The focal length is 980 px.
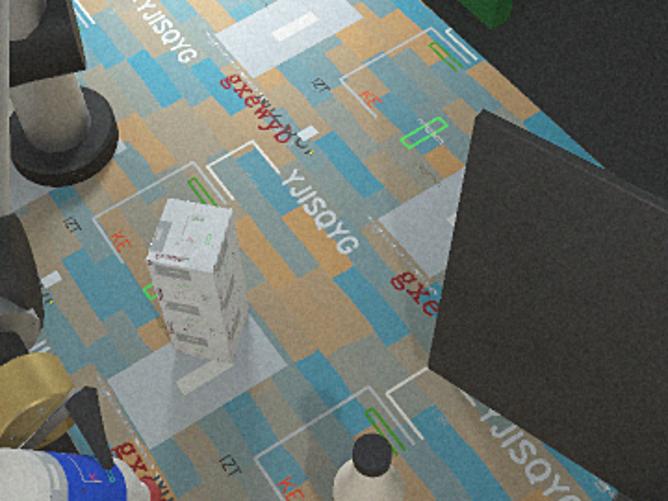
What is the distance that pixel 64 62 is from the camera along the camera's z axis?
102.8 centimetres

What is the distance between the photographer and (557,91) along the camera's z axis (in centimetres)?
213.3

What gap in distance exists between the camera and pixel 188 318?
98.2 centimetres

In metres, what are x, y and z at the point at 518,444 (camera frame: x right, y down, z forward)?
(0.180, 0.193, 1.014)

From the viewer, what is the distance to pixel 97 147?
1168mm

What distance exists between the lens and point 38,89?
106.7cm

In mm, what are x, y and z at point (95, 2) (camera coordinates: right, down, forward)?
(-331, -346, 1343)

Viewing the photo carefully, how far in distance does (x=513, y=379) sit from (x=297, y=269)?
32.1 centimetres

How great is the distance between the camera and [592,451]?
2.905ft

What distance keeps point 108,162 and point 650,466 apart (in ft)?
2.291

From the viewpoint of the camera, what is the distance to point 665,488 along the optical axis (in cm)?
85.4

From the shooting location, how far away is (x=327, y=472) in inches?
39.21

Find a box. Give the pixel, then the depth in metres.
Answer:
[199, 279], 0.904 metres
